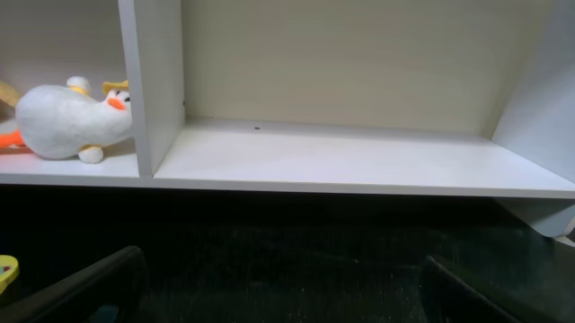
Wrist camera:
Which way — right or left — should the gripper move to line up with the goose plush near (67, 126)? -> Left
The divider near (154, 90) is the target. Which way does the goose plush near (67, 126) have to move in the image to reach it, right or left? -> Right
